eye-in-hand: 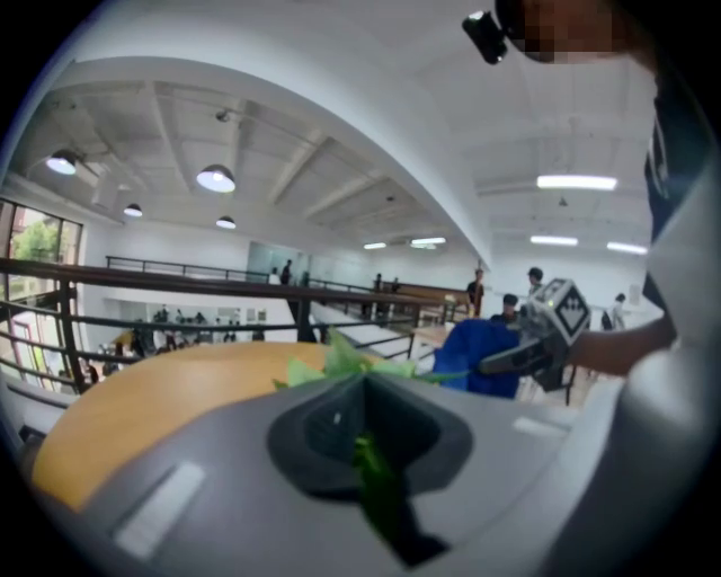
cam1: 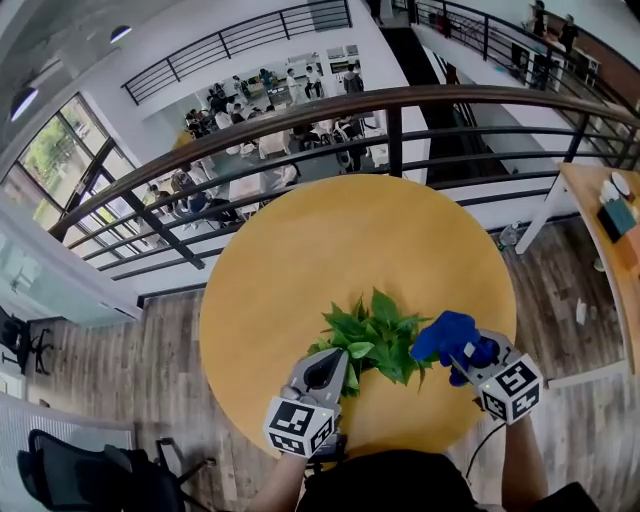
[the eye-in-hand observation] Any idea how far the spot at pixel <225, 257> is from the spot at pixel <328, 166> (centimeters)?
~409 centimeters.
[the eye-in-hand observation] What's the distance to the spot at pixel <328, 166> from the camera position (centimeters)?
~331 centimeters.
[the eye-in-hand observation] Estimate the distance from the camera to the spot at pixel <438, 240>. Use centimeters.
~505 centimeters.
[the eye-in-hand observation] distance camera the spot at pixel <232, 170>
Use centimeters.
~301 centimeters.
